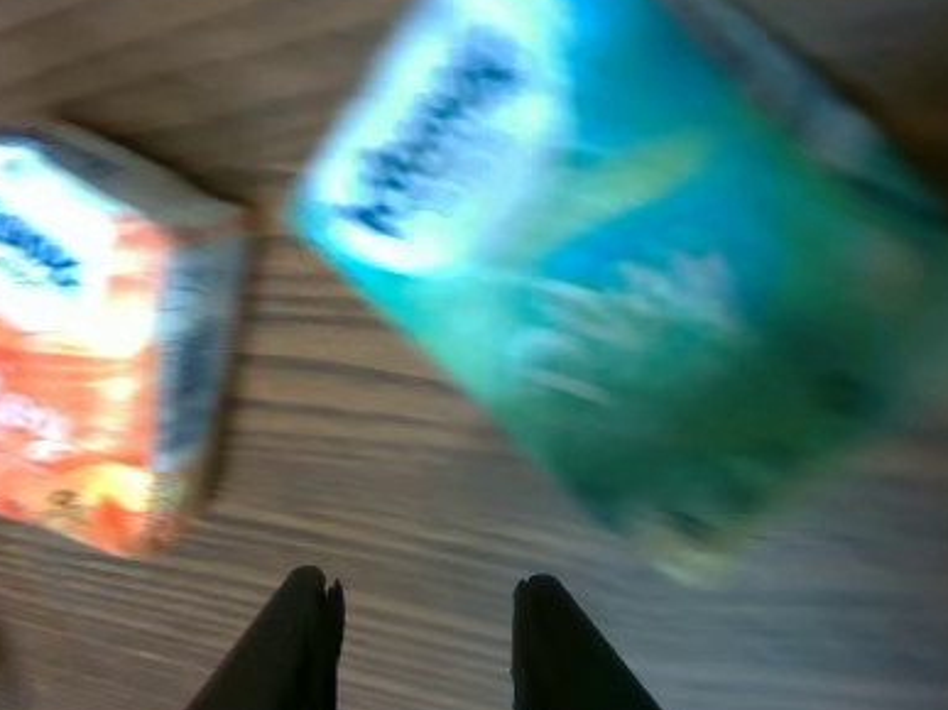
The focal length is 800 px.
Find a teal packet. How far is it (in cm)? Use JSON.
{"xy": [608, 201], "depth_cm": 8.8}
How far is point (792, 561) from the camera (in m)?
0.123
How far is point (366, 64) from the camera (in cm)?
12.5
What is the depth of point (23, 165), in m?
0.125
